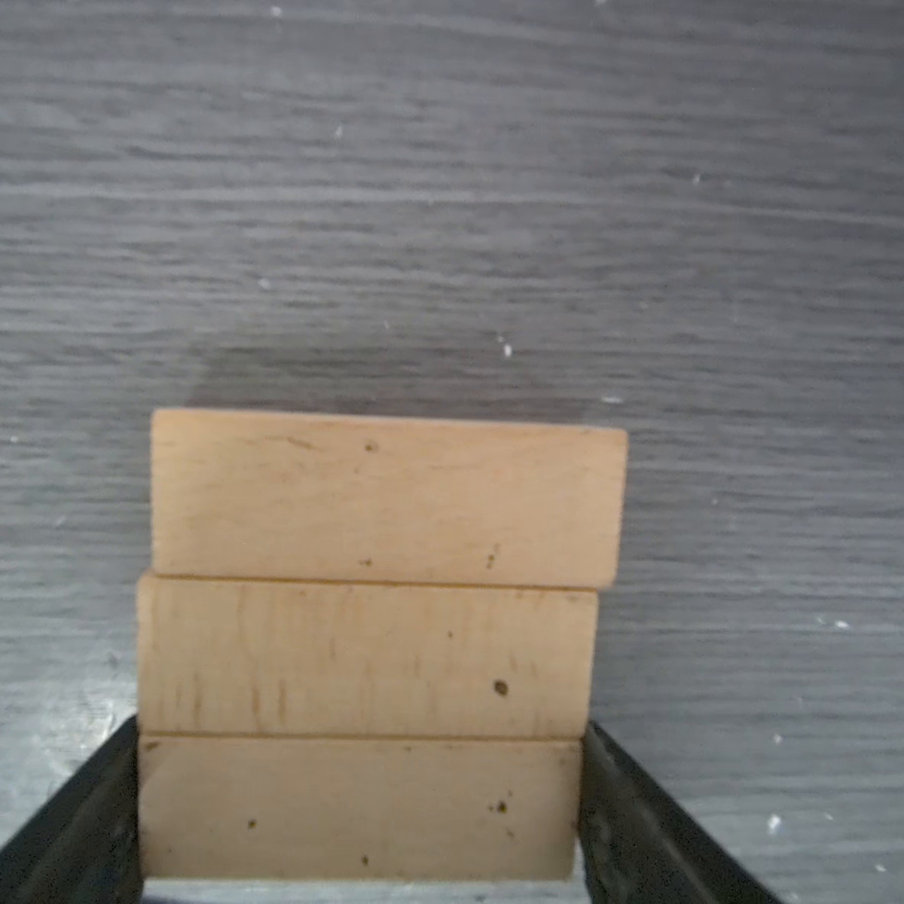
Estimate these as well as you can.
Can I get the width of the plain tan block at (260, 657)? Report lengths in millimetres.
22 millimetres.
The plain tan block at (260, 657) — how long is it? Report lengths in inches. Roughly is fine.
3 inches.
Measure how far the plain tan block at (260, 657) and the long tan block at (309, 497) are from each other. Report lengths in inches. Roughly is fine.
1 inch.
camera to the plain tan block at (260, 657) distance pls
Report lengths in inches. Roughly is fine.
3 inches.
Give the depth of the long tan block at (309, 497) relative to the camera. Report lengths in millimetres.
75 millimetres.
